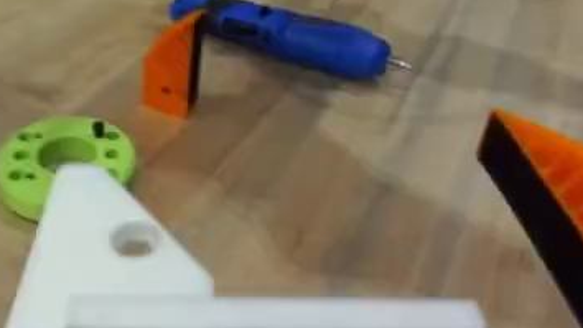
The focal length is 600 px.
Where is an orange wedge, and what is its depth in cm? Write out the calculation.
Pixel: (175, 65)
Edge pixels: (142, 59), (197, 65)
Span in the image = √((197 − 142)² + (65 − 59)²) = 55 px
Real span ≈ 4.3 cm
Distance from the camera = focal length × real span ÷ span in the image = 600 × 4.3 ÷ 55 = 46.9 cm
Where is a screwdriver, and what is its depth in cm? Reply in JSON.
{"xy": [284, 38], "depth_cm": 52.6}
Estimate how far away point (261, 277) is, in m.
0.34
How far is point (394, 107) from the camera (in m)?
0.50
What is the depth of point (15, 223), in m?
0.36
